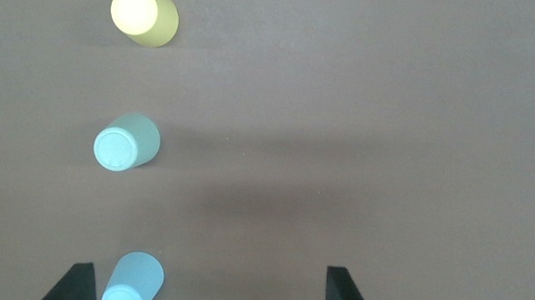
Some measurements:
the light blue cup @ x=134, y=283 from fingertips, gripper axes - left 127 millimetres, down 183 millimetres, forward 342 millimetres
